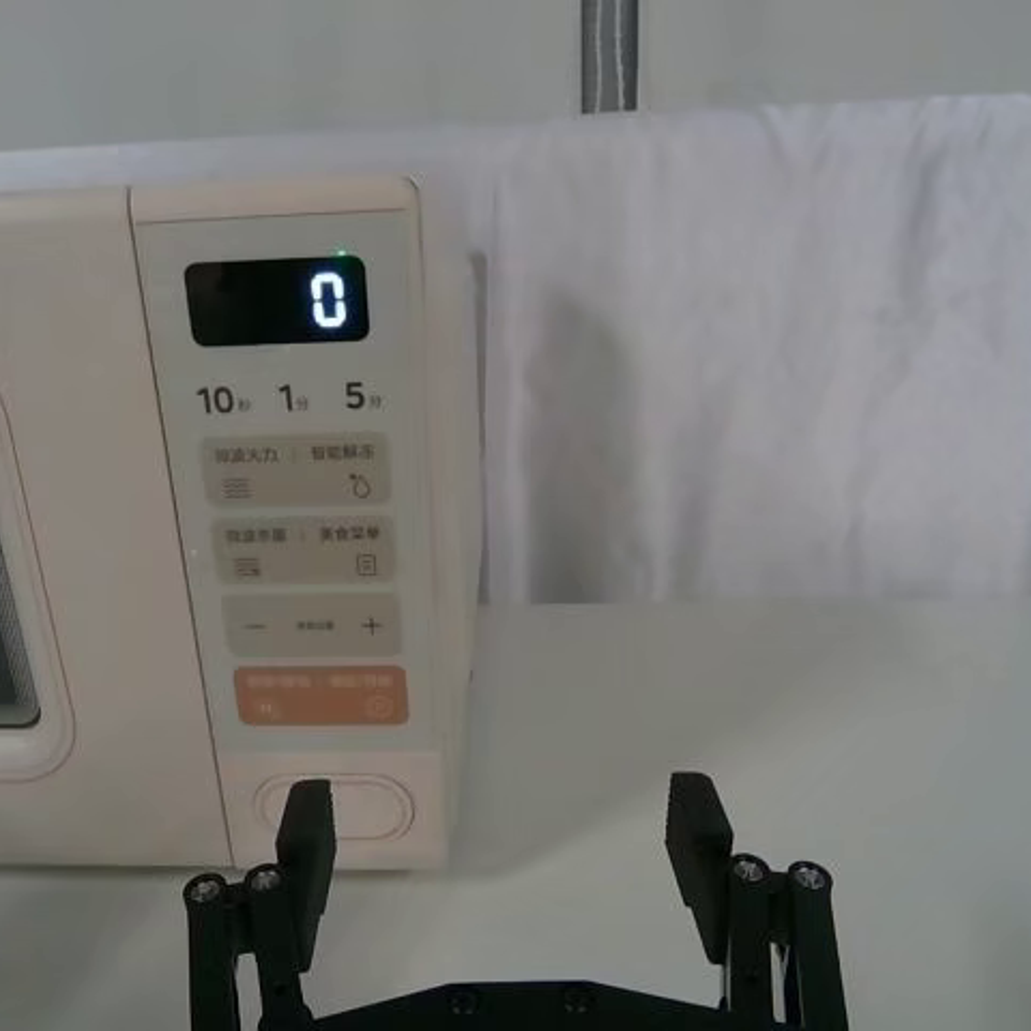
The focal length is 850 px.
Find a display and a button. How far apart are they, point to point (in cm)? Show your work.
Display: pixel (278, 299), depth: about 24.4 cm
Button: pixel (269, 623), depth: about 28.0 cm
Difference in the image plane: about 9.9 cm
Depth difference = 28.0 - 24.4 = 3.6 cm
Total distance = sqrt(difference in the image plane^2 + depth difference^2) = sqrt(9.9^2 + 3.6^2) = 10.5 cm
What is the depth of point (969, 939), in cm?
29.3
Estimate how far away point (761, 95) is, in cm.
69.5
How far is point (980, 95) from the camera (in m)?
0.523
